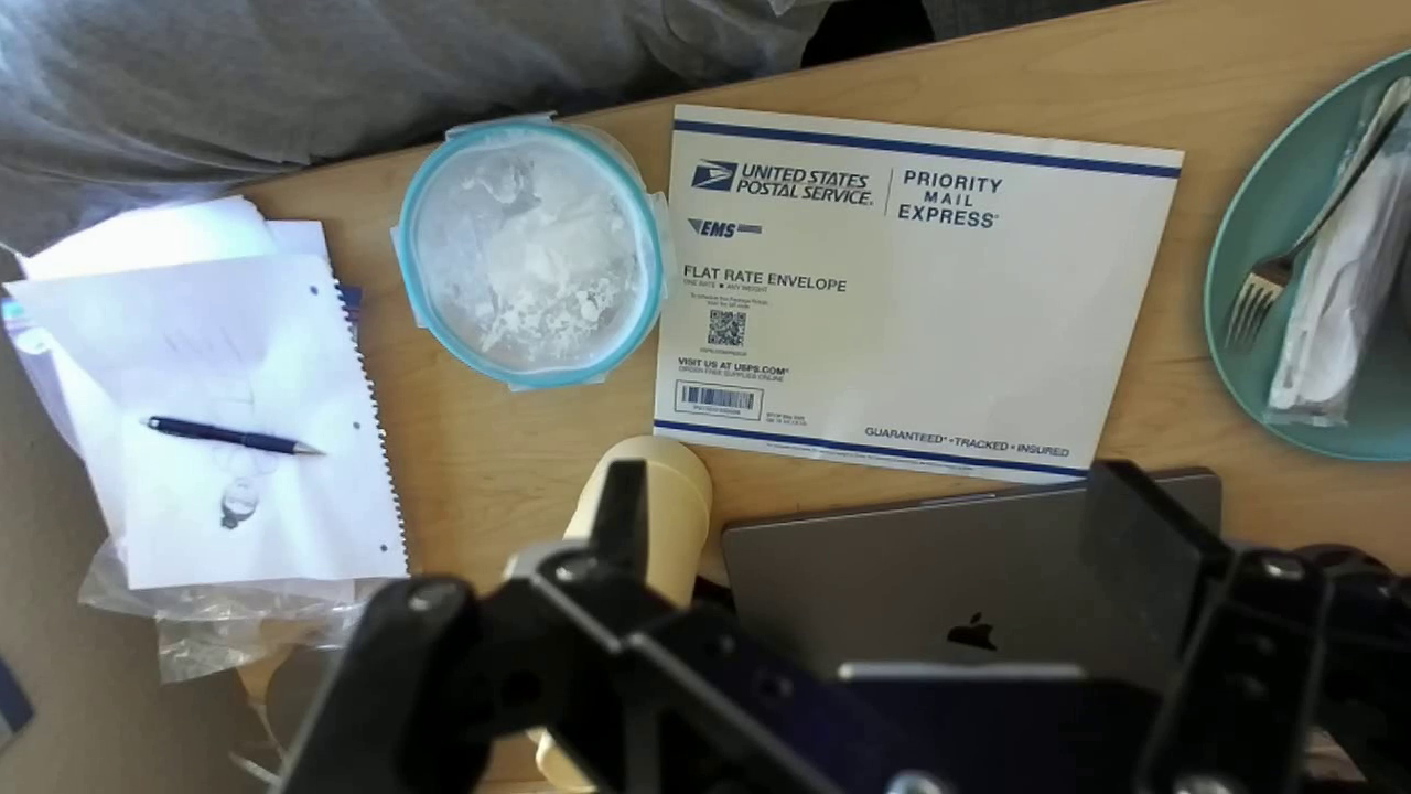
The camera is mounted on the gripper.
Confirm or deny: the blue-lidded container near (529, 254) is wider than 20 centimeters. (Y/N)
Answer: N
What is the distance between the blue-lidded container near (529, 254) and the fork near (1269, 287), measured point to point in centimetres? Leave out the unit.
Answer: 45.7
